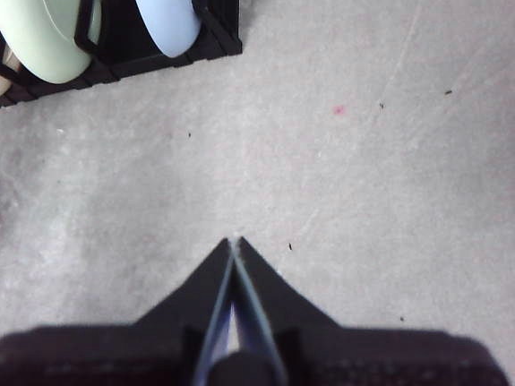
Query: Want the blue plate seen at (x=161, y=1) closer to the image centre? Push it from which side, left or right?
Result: left
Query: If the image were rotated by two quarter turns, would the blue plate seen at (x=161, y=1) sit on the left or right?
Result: right
